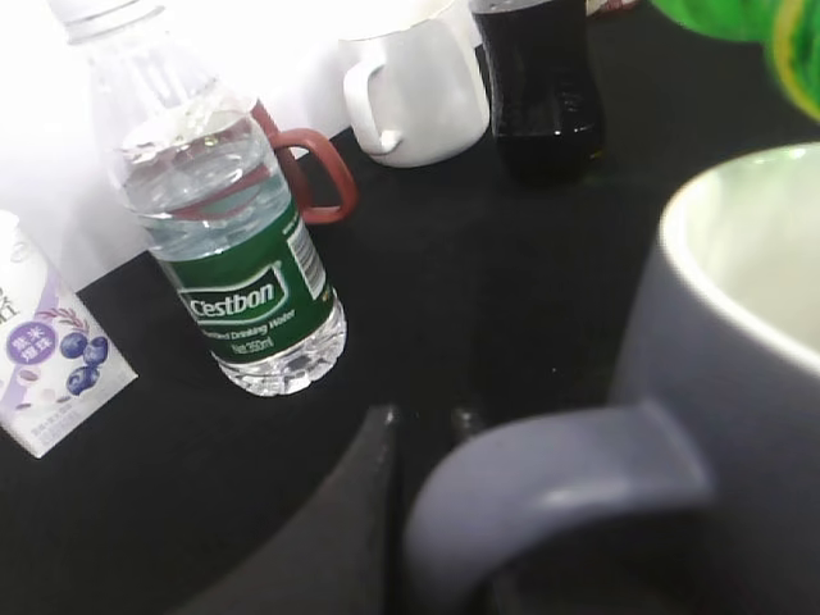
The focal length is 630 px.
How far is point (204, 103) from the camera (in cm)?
21.4
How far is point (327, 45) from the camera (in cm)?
47.9
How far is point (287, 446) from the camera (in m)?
0.245
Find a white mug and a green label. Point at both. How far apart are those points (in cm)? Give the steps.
White mug: pixel (414, 86), depth ≈ 38.6 cm
Green label: pixel (260, 295), depth ≈ 24.0 cm
Gap in the image plane ≈ 13.9 cm
Depth gap = 38.6 − 24.0 = 14.6 cm
Distance = √(gap in the image plane² + depth gap²) = √(13.9² + 14.6²) = 20.2 cm
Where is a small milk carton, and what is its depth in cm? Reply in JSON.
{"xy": [64, 368], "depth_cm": 28.1}
